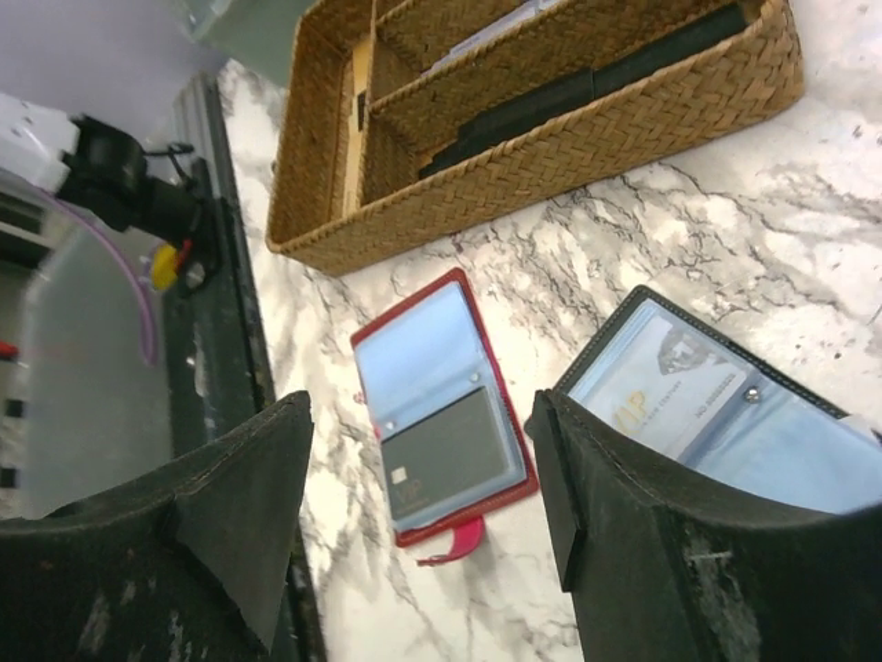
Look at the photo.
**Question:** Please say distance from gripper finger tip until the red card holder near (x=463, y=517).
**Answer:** 185 mm

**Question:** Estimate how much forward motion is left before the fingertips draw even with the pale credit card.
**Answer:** 67 mm

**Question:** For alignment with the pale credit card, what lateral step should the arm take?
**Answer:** 113 mm to the right

